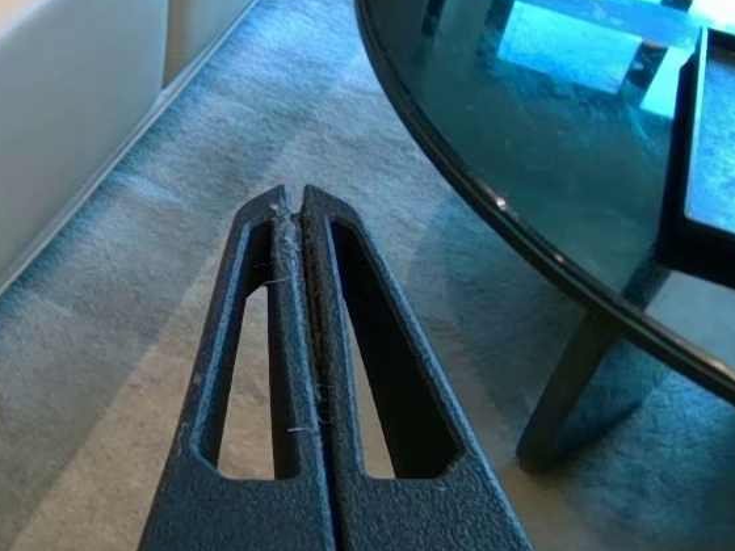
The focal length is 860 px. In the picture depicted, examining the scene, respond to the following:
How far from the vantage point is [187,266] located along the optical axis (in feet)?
3.398

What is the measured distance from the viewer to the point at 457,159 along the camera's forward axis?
23.06 inches

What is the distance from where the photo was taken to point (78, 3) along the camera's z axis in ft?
2.404

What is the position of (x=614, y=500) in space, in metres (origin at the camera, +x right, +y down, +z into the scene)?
(0.248, 0.230, 0.924)

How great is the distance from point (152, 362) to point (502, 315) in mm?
422

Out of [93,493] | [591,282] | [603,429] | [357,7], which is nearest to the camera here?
[591,282]

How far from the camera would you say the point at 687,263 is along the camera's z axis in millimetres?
555

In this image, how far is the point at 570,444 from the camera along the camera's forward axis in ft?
2.950

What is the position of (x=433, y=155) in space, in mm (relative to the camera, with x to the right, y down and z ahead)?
(43, -82, 595)

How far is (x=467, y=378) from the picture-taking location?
990 millimetres

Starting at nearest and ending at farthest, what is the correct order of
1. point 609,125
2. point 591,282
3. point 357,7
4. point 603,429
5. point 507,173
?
point 591,282
point 507,173
point 609,125
point 357,7
point 603,429

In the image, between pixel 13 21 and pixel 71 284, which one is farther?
pixel 71 284

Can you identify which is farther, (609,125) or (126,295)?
(126,295)

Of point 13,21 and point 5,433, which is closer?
point 13,21

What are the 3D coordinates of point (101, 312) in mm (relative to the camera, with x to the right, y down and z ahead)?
(-310, 44, 963)

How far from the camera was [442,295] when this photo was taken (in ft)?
3.522

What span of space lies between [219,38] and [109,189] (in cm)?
25.6

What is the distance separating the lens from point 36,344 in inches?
36.11

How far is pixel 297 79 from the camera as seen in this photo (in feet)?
4.300

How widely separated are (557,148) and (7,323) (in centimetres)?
64.3

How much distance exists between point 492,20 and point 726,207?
0.244m

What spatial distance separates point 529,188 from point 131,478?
500 millimetres

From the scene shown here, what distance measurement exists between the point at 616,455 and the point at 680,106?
441mm
